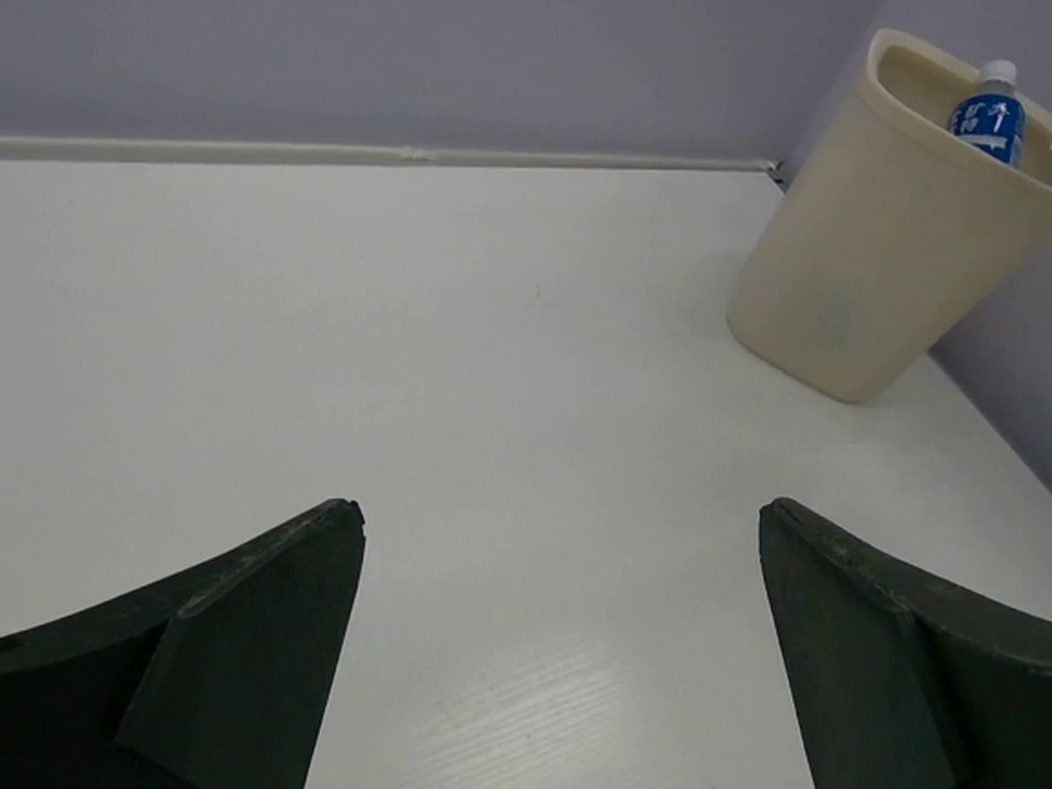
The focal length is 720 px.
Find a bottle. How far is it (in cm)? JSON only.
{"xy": [988, 121], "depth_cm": 58.8}
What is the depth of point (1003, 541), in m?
0.66
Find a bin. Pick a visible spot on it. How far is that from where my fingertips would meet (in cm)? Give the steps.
Where the fingertips would meet: pixel (561, 506), depth ~ 14.9 cm
Bin: pixel (903, 221), depth ~ 55.8 cm
Forward = object depth - fingertip depth = 55.8 - 14.9 = 40.9 cm
Right of the fingertips ~ 25.2 cm
Down from the fingertips ~ -17.9 cm
Distance = sqrt(forward**2 + right**2 + down**2) = sqrt(40.9**2 + 25.2**2 + (-17.9)**2) = 51.3 cm
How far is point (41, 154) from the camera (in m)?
0.58
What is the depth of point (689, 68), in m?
0.83
